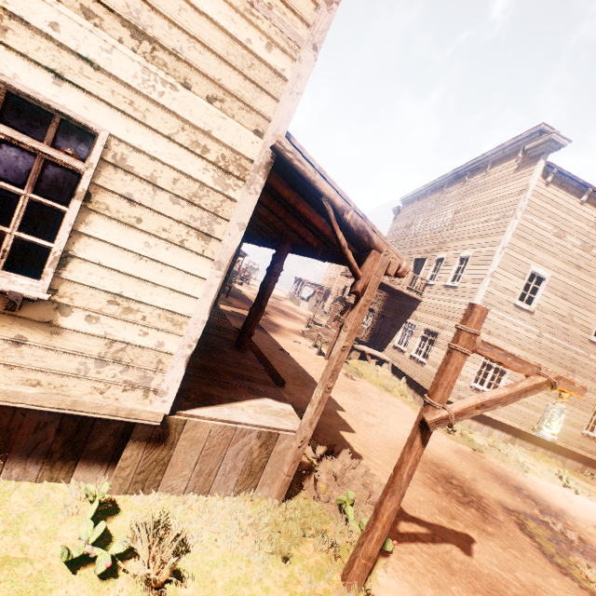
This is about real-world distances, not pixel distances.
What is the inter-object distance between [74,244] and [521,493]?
11.5 metres

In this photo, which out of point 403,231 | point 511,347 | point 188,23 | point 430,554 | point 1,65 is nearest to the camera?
point 1,65

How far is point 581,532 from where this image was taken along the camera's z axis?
740cm

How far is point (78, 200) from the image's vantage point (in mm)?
2475

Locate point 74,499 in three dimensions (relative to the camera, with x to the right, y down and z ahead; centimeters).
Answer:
(-219, 197, 292)

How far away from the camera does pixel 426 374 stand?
13289 mm

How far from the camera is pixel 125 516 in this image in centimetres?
299

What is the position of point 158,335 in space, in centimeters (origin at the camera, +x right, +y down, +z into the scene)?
(-141, 38, 302)

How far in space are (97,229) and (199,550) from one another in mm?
3233

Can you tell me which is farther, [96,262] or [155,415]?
[155,415]

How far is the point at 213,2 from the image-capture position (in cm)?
259

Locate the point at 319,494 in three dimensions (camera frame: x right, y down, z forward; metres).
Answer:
(0.33, 2.95, 4.47)

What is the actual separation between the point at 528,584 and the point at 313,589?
401 centimetres

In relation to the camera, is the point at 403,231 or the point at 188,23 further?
the point at 403,231

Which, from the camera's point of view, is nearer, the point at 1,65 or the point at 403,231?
the point at 1,65

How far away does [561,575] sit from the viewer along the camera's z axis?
17.1ft

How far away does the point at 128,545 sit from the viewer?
8.48 ft

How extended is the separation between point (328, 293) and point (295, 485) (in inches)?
1481

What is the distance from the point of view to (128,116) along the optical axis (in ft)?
8.29

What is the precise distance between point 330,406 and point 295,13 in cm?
814

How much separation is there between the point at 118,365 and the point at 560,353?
1648cm

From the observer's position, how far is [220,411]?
12.2 ft

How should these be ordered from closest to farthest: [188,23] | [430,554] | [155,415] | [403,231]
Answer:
[188,23] → [155,415] → [430,554] → [403,231]
